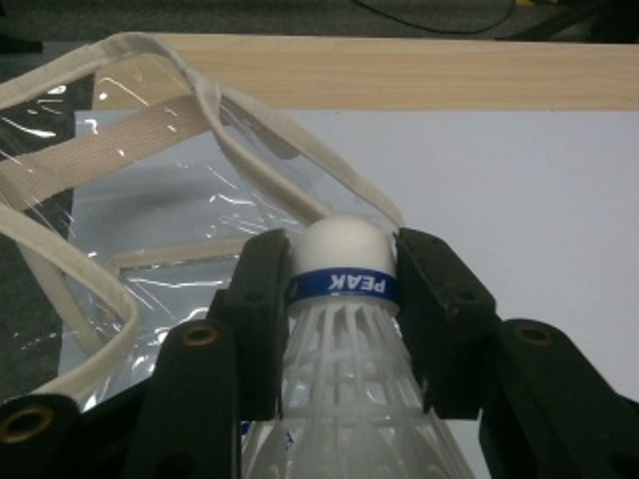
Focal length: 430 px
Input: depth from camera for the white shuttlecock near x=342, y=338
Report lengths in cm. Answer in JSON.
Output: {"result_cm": 8.5}
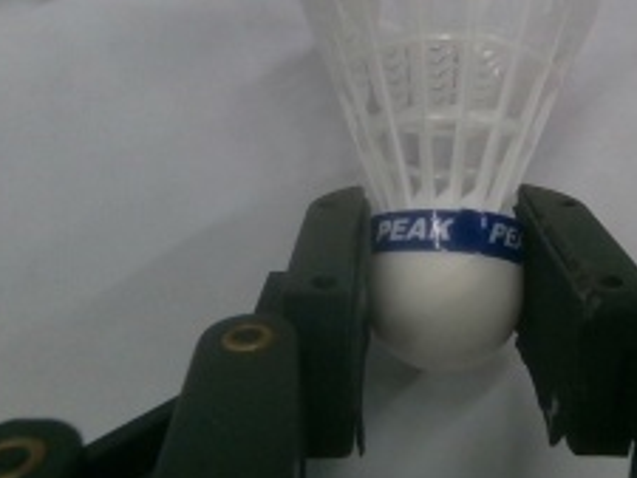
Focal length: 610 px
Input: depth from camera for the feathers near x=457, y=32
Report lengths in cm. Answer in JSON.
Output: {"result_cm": 7.5}
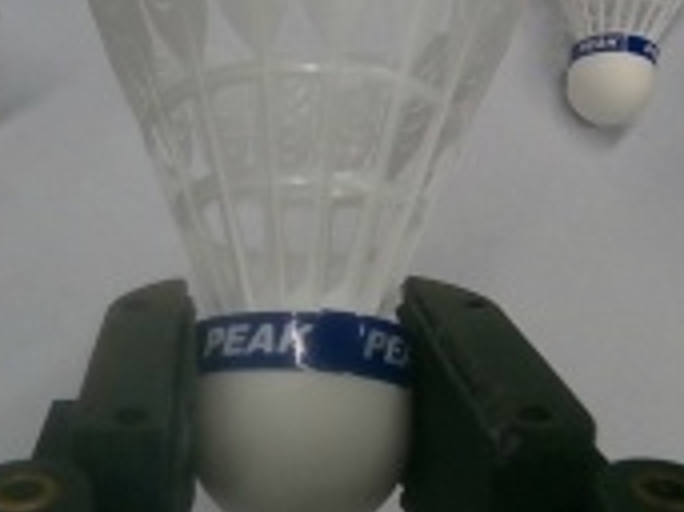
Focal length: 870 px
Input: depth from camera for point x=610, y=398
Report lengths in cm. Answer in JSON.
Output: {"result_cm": 25.0}
